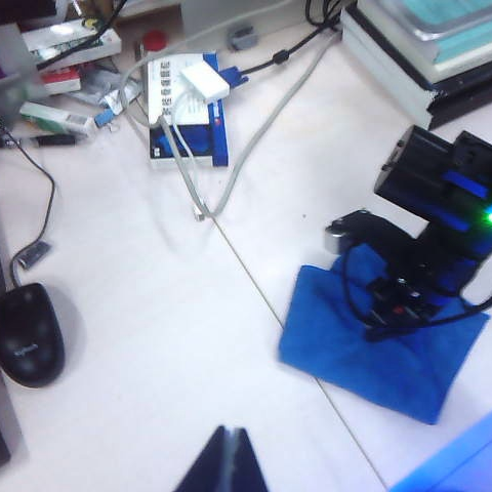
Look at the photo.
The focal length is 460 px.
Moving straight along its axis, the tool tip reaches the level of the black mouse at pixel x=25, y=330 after 29.0 cm.
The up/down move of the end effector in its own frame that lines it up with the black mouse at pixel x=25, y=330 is 21.1 cm down.
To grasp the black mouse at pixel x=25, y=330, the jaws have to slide left.
